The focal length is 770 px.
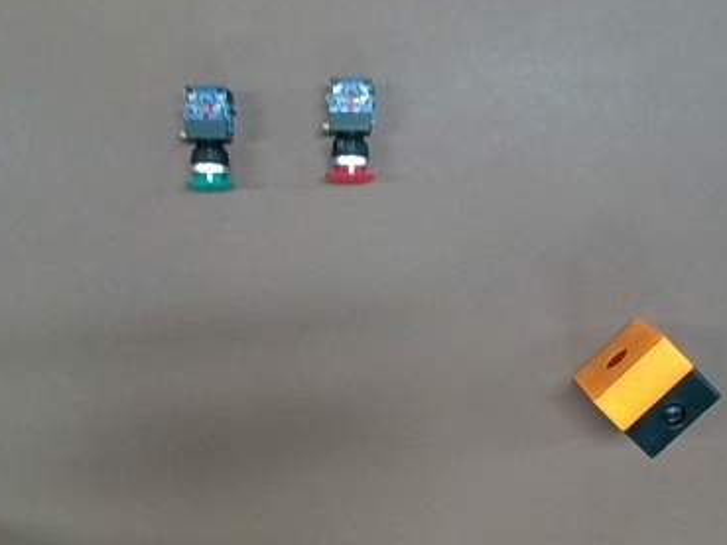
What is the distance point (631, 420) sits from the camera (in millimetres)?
560

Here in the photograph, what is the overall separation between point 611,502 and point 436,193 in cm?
30.9

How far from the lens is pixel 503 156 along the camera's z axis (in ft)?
2.03

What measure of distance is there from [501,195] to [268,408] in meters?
0.27

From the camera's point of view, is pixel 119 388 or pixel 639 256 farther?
pixel 119 388

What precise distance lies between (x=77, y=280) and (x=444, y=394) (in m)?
0.33

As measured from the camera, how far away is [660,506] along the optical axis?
0.65 m

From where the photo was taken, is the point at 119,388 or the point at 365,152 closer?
the point at 365,152

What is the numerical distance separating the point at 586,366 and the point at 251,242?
0.983ft

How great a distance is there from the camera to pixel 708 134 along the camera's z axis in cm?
60.5

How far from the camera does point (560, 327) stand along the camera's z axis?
633 mm

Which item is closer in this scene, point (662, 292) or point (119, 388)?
point (662, 292)

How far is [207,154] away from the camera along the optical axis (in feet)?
2.00

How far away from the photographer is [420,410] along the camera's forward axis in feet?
2.13

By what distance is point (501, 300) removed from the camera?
634 mm

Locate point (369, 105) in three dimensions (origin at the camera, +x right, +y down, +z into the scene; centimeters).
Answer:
(0.5, -12.9, 59.3)

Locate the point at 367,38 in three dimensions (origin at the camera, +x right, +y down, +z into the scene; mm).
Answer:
(4, -187, 615)

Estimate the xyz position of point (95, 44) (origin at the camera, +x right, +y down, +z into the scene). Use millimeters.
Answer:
(-216, -185, 630)

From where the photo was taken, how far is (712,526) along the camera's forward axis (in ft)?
2.12

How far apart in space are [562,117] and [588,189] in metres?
0.06

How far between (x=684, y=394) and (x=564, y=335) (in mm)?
111
